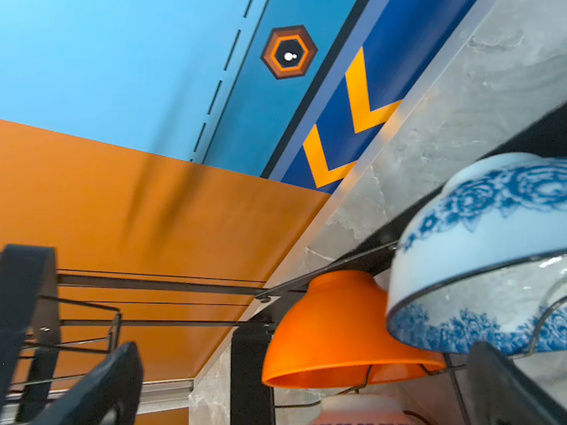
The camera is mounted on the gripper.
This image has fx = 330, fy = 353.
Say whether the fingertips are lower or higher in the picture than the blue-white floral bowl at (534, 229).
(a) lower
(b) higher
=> a
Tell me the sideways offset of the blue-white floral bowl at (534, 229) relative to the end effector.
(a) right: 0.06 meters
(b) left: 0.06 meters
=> a
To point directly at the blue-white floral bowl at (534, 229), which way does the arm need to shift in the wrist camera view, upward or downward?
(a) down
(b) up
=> b
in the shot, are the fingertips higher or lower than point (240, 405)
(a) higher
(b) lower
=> a
